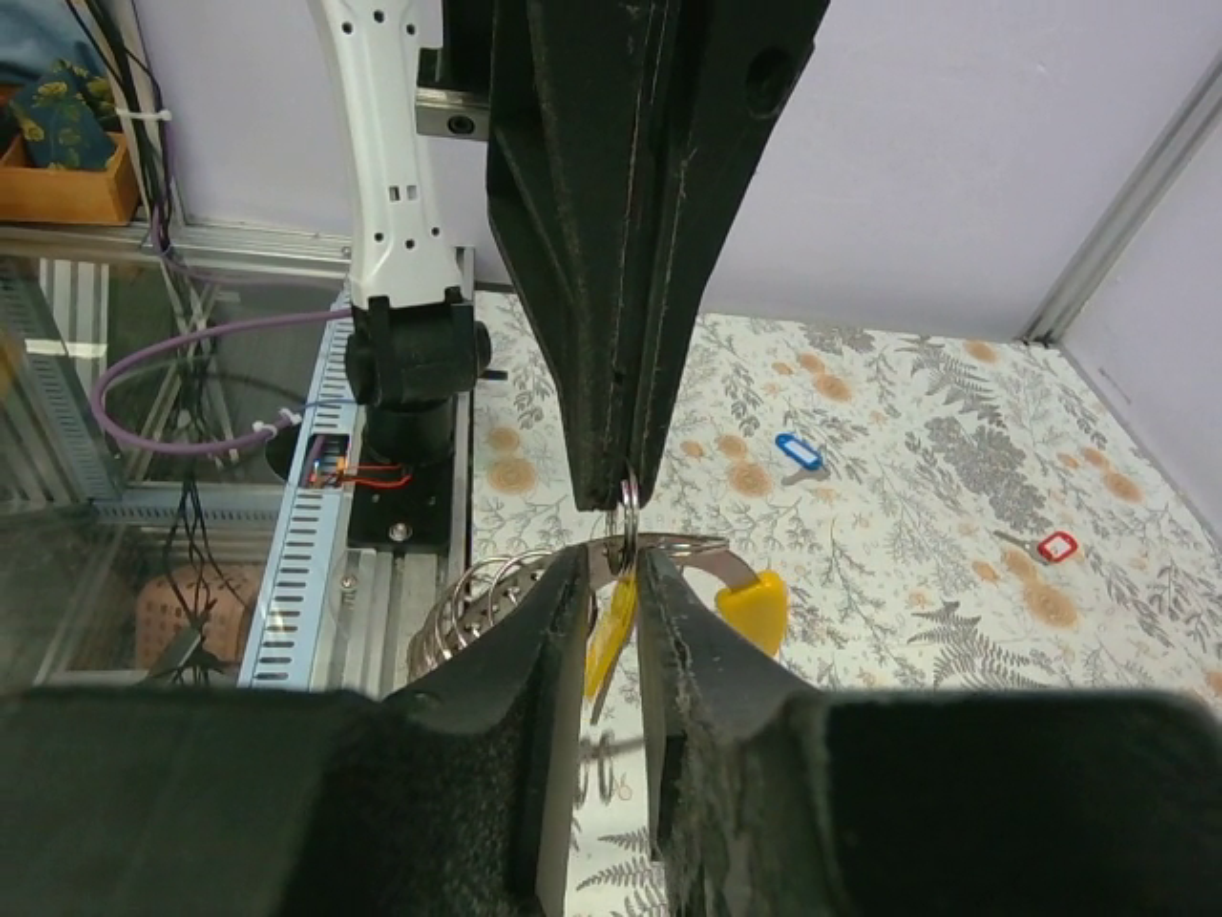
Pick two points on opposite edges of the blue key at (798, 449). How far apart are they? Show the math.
Physical size: about 4.8 cm
Edge pixels: (780, 434), (821, 468)
Size in the image = sqrt((821 - 780)^2 + (468 - 434)^2) = 53 px
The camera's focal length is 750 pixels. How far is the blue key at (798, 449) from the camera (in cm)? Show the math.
Distance = focal length * physical size / size in the image = 750 * 4.8 / 53 = 67.9 cm
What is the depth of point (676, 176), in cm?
12.1
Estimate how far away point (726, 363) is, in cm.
74.9
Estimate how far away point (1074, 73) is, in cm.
73.2
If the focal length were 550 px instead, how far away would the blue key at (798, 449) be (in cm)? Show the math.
Distance = focal length * physical size / size in the image = 550 * 4.8 / 53 = 49.8 cm
